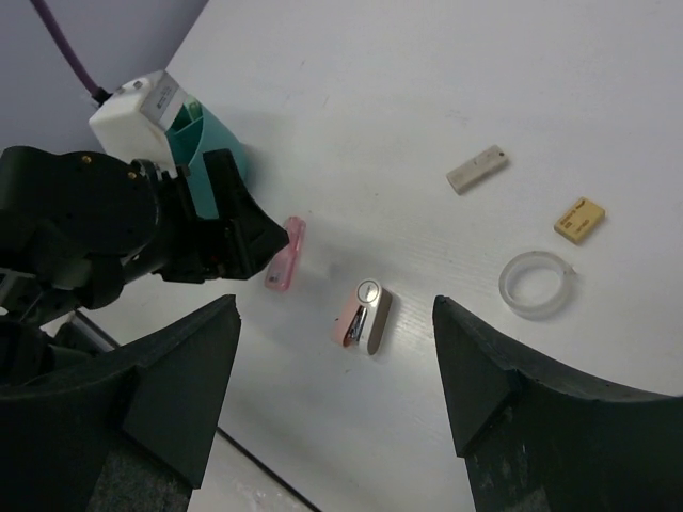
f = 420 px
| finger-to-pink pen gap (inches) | 12 |
